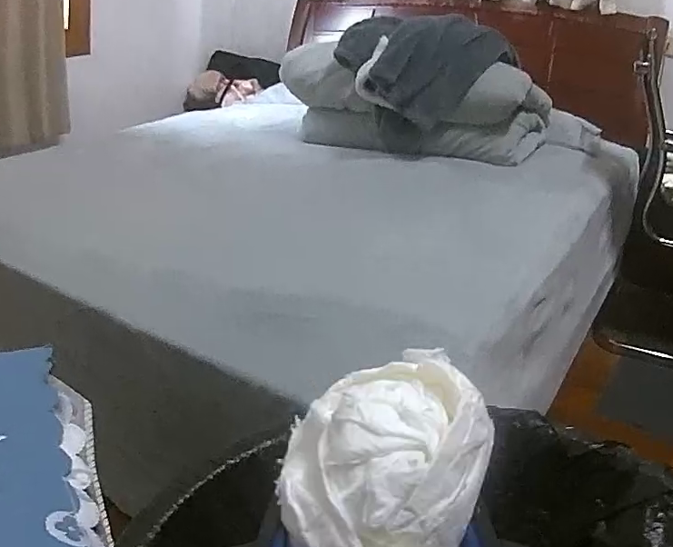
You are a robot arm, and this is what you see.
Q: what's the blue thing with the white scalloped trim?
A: It looks like a piece of blue cloth with a lacy white border.
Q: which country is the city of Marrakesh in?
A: Morocco
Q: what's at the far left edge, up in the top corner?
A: It's a beige curtain hanging beside the wall.
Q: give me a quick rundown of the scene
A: It's a bedroom with a large bed under a plain pale grey sheet, with folded bedding piled near a wooden headboard. In the foreground a crumpled white wad is held above a bin with a black liner. A blue cloth with a white lacy edge shows at the lower left, and a chair with a shiny metal frame is on the right.
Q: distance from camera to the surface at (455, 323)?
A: From the lens, the surface at (455, 323) is about 59.6 cm away.
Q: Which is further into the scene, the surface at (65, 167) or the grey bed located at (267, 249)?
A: Ranking the surface at (65, 167) and the grey bed located at (267, 249) by depth, the farther comes out as the surface at (65, 167).
